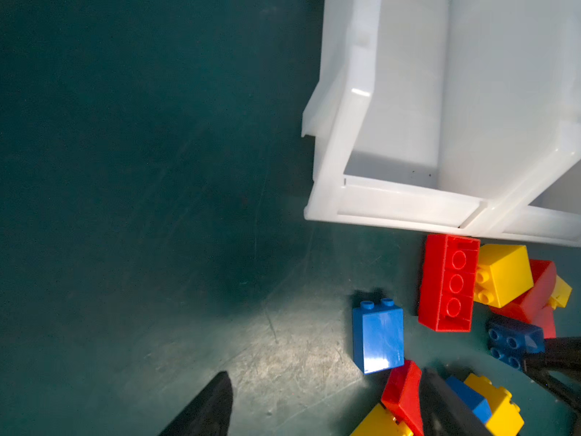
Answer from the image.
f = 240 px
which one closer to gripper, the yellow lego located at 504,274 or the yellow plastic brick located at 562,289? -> the yellow lego
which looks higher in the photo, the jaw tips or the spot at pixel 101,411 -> the jaw tips
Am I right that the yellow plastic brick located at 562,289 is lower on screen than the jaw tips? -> no
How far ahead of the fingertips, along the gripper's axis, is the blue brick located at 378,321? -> 0.059 m
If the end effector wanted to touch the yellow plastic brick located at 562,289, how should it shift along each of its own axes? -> right 0.206 m / down 0.046 m / forward 0.104 m
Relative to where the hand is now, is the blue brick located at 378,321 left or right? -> right
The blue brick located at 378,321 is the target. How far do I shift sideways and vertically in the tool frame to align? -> right 0.037 m / down 0.034 m
